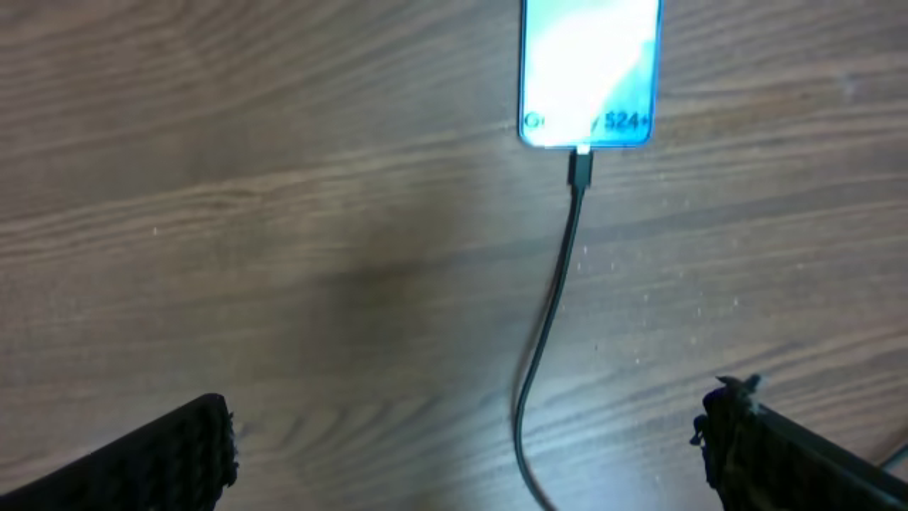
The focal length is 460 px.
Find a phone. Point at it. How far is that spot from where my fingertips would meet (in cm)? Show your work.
Where the fingertips would meet: pixel (450, 419), depth ≈ 9.5 cm
Phone: pixel (590, 37), depth ≈ 25.6 cm
Forward = object depth - fingertip depth = 25.6 - 9.5 = 16.1 cm
Right of the fingertips ≈ 7.7 cm
Down from the fingertips ≈ -15.6 cm
Total distance = √(forward² + right² + down²) = √(16.1² + 7.7² + (-15.6)²) = 23.7 cm
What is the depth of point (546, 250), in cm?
28.4
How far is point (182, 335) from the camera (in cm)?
30.7
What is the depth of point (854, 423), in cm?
29.0
